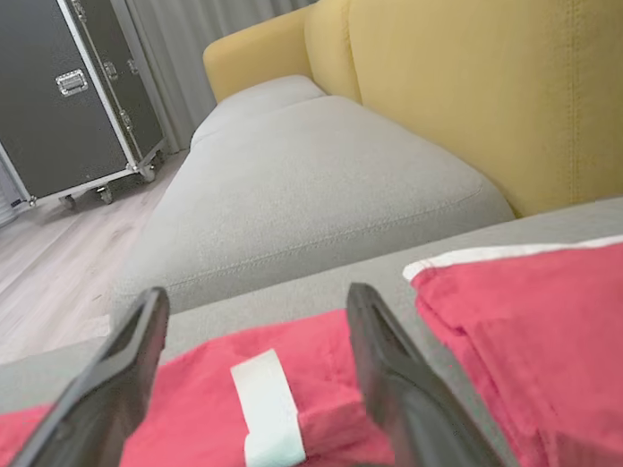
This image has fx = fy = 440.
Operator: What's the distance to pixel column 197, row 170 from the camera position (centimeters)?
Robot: 100.2 cm
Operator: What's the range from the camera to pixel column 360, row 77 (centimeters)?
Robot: 147.5 cm
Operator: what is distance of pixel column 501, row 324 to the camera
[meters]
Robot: 0.215 m
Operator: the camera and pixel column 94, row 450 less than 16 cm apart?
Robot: yes
